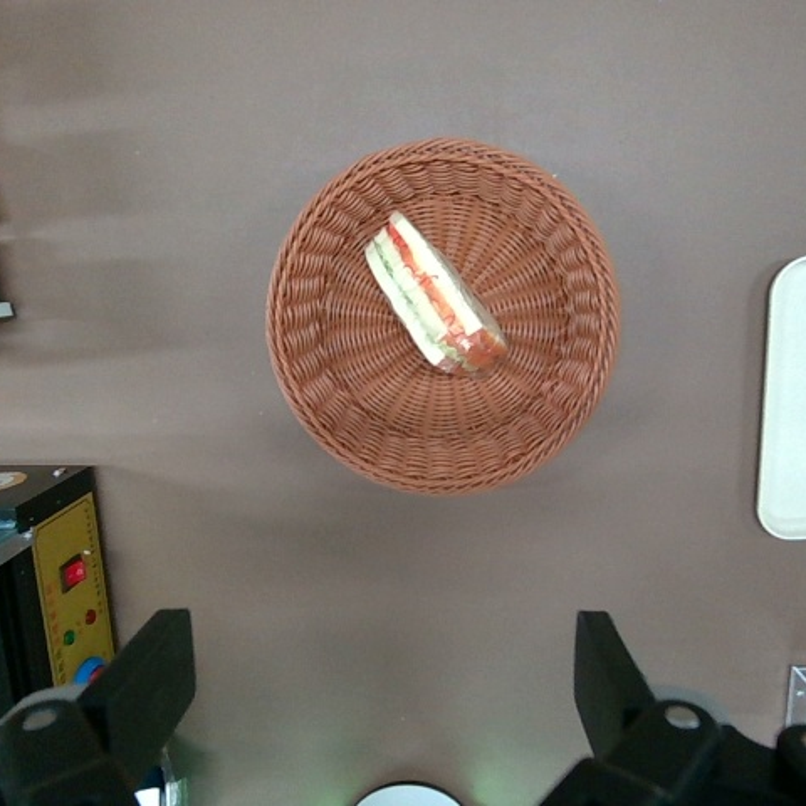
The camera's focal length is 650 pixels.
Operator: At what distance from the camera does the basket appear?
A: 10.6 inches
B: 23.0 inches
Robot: B
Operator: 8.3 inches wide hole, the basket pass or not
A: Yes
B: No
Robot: B
